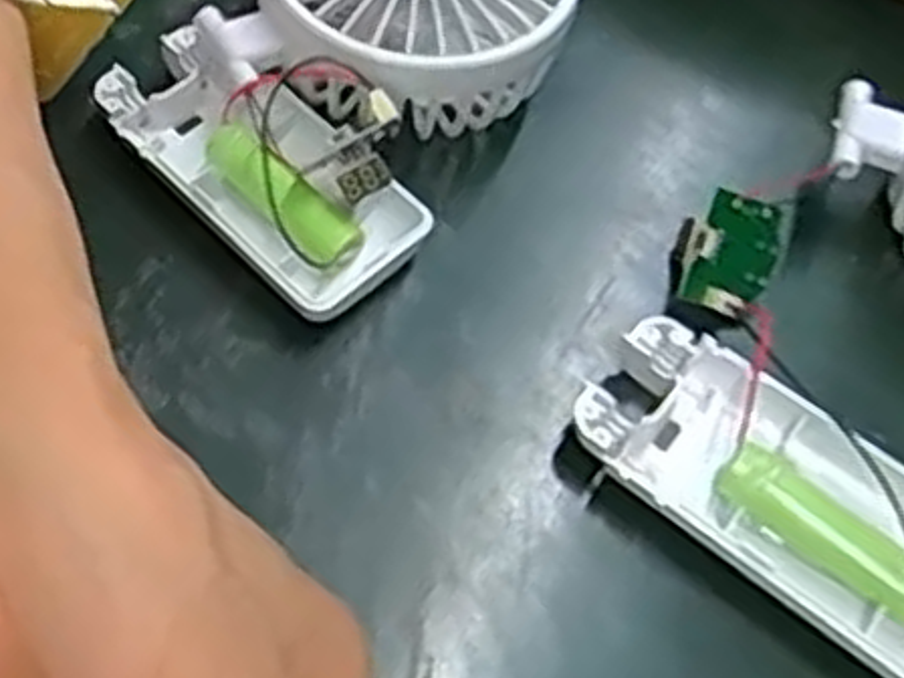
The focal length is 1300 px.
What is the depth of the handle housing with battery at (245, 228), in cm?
34.3
